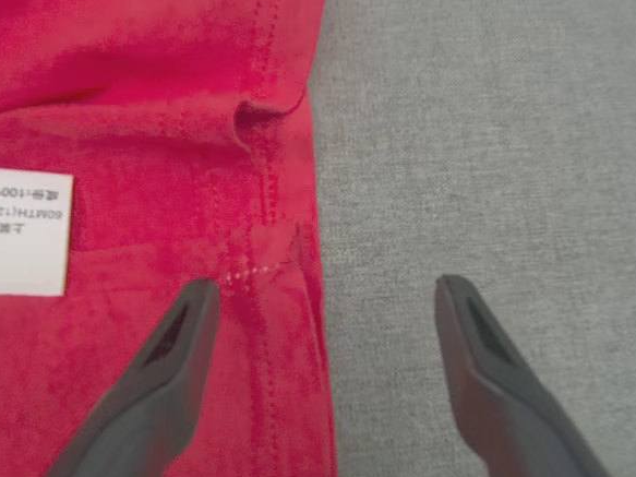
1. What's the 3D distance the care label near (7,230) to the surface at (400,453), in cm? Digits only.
10.7
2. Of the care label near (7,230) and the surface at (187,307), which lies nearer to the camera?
surface at (187,307)
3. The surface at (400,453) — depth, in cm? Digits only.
12.9
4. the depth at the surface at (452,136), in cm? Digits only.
15.2
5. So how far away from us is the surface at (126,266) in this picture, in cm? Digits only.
12.9
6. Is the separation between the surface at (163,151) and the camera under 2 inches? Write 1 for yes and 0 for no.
0
